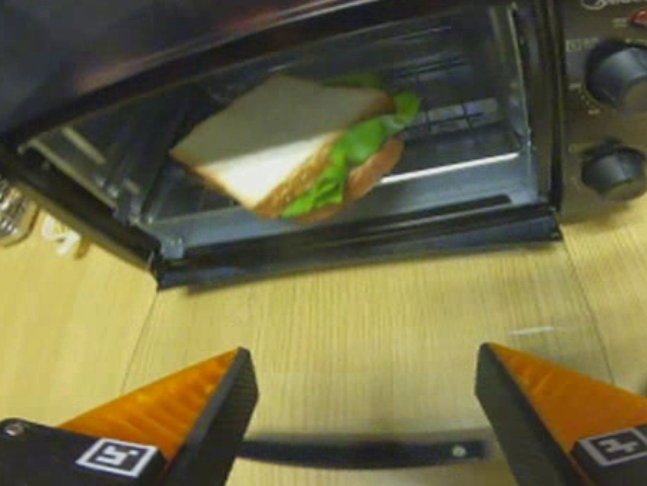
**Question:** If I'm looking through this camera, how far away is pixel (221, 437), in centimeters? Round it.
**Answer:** 11 centimeters

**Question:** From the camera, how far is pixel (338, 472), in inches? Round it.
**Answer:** 10 inches

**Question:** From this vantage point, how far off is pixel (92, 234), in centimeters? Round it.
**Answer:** 32 centimeters

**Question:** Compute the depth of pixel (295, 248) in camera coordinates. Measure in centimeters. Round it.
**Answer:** 32 centimeters

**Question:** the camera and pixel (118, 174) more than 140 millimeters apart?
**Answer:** Yes

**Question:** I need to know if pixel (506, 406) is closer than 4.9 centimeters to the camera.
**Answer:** No

